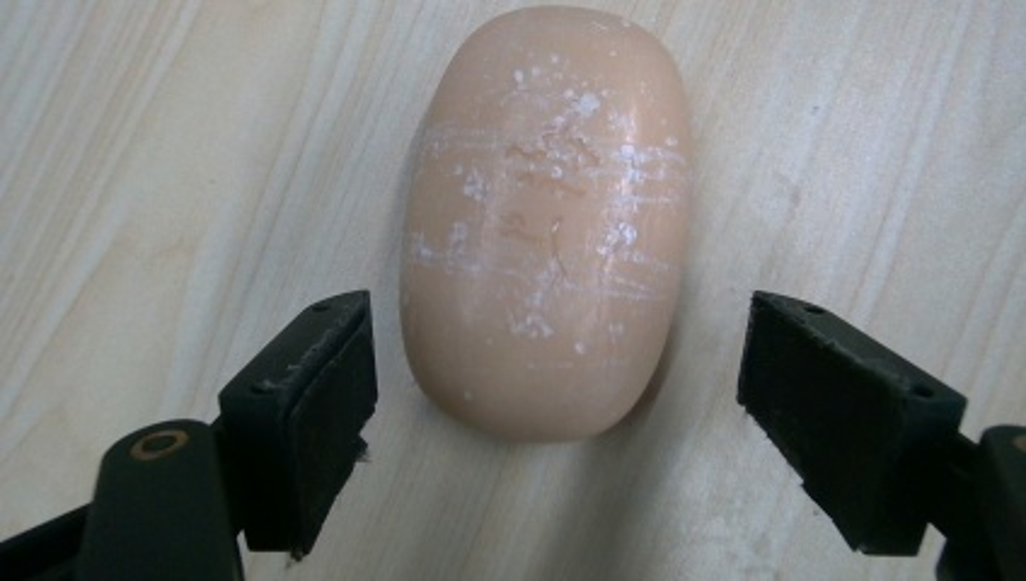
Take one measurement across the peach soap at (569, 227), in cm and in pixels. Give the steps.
True size ≈ 5.5 cm
Edges: (408, 209), (684, 240)
Size in the image = √((684 - 408)² + (240 - 209)²) = 278 px
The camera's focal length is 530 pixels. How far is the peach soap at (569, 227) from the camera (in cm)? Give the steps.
Depth = focal length · true size / size in the image = 530 · 5.5 / 278 = 10.5 cm
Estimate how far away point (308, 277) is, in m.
0.13
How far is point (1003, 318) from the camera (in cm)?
11.8
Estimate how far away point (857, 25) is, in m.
0.12
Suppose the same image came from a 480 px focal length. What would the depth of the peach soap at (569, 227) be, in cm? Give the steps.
Depth = focal length · true size / size in the image = 480 · 5.5 / 278 = 9.5 cm
